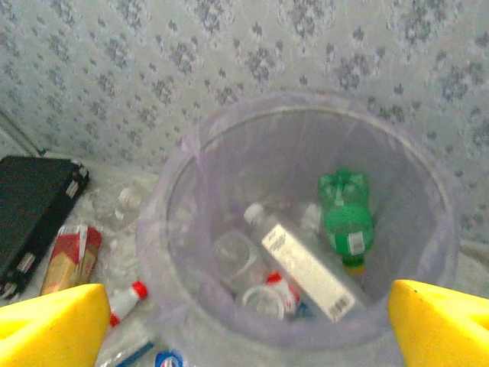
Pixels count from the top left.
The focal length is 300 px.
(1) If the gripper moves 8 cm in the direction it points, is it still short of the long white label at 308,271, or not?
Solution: yes
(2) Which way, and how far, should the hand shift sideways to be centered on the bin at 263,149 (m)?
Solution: right: 0.024 m
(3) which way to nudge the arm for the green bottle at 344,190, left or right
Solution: right
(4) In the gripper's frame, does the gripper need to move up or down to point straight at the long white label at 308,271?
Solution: down
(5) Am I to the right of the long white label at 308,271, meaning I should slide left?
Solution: no
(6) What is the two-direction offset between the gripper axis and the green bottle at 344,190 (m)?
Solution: right: 0.118 m and down: 0.087 m
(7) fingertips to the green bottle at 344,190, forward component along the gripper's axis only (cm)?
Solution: about 24.8 cm
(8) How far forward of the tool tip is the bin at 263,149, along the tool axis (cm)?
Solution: about 29.7 cm
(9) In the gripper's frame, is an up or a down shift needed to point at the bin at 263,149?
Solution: down
